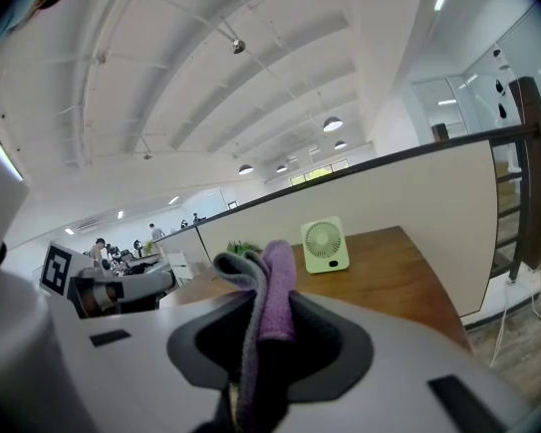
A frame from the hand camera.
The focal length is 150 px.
Input: From the viewpoint of this shot, is the spot at pixel column 377, row 194 under 0.32 meters away?
Output: No.
Input: Tell which is farther away: the spot at pixel column 243, row 145 or the spot at pixel column 145, row 169.
Output: spot at pixel column 243, row 145
Input: Of the spot at pixel column 289, row 199 and the spot at pixel column 180, row 132, which has the smaller depth?
Output: spot at pixel column 289, row 199
Input: Is the camera closer to the spot at pixel column 396, row 142 than to the spot at pixel column 354, row 144?
Output: Yes.
Input: The spot at pixel column 289, row 199 to the spot at pixel column 145, row 169, how far in m? Leave out the unit.
Output: 4.65
